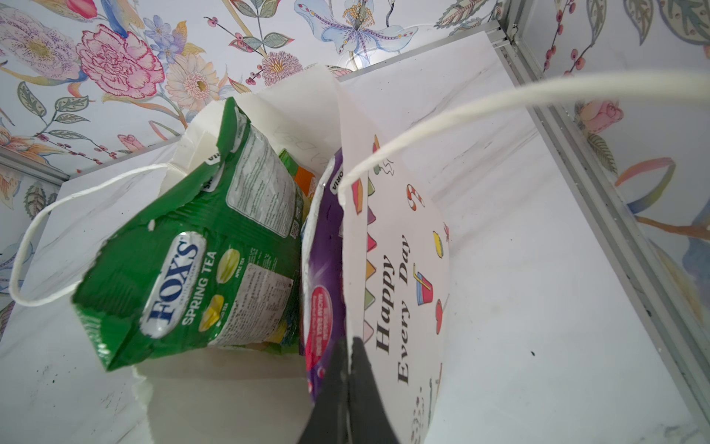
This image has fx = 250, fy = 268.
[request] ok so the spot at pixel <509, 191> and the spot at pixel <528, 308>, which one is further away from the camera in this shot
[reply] The spot at pixel <509, 191>
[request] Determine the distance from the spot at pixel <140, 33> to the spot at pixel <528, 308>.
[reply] 73.4 cm
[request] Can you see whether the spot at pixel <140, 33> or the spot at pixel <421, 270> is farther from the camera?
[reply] The spot at pixel <140, 33>
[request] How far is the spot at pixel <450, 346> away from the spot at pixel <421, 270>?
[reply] 18.4 cm
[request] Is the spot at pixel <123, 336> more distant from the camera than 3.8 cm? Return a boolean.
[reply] True
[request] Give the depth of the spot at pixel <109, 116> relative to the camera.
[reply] 57.4 cm
